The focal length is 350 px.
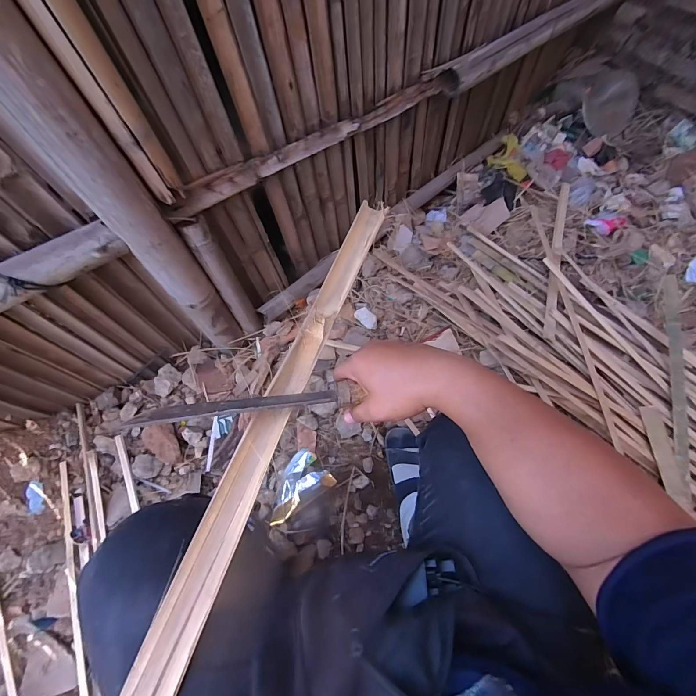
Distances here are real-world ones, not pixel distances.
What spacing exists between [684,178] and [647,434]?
0.814m

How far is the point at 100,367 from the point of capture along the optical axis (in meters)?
0.726

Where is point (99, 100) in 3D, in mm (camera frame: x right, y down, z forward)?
(-284, -283, 398)

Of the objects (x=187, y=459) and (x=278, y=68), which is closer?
(x=278, y=68)

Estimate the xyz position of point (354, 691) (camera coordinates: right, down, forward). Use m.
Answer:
(0.005, 0.244, 0.247)

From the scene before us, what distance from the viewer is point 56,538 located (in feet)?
2.132

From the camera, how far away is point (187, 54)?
0.461 m

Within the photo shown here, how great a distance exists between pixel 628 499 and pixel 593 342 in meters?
0.600

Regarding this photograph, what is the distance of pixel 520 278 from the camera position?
88.0 cm

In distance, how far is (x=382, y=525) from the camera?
71.3cm

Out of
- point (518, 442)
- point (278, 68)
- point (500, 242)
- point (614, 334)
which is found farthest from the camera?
point (500, 242)

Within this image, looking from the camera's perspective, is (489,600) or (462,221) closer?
(489,600)

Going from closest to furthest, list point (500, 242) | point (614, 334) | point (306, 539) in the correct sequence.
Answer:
point (306, 539), point (614, 334), point (500, 242)

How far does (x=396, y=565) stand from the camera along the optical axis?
1.082 ft

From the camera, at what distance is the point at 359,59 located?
2.024 ft

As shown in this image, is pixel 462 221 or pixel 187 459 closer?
pixel 187 459

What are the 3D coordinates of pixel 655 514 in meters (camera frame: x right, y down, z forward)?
(0.238, 0.128, 0.268)

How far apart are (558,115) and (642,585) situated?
133.0cm

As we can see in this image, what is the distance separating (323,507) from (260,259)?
549mm

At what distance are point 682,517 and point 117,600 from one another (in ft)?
1.607

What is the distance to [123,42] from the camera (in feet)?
1.360

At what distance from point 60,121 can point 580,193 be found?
3.743 feet

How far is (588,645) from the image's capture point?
11.40 inches
